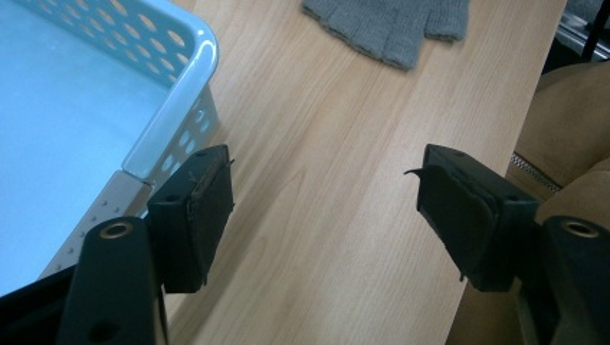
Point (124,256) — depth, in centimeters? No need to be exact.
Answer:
About 6cm.
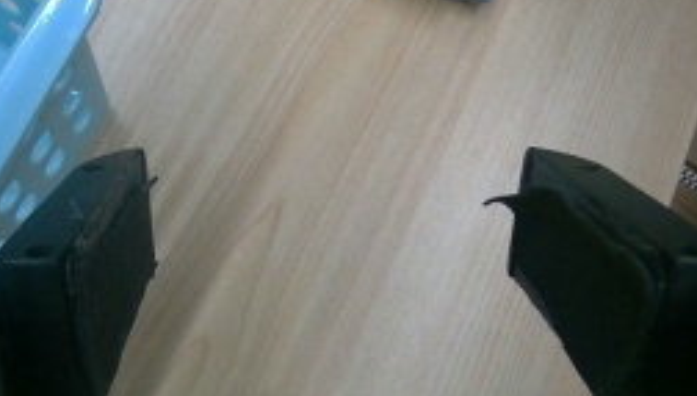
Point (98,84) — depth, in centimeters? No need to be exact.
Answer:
About 17cm.
